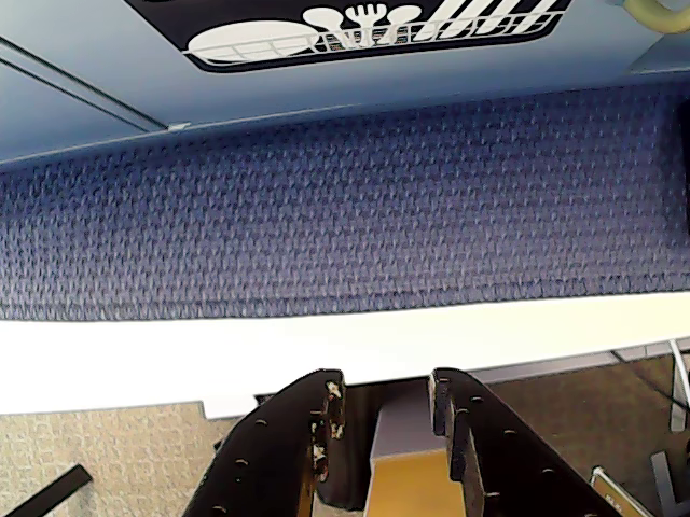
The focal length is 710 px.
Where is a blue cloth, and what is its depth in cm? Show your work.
Location: (345, 206)
Edges: (339, 118), (352, 311)
Span in the image = sqrt((352 - 339)^2 + (311 - 118)^2) = 193 px
Physical span: about 8.7 cm
Distance from the camera = focal length * physical span / span in the image = 710 * 8.7 / 193 = 32.0 cm
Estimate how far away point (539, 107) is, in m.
0.308
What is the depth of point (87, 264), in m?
0.322
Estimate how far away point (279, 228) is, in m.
0.318
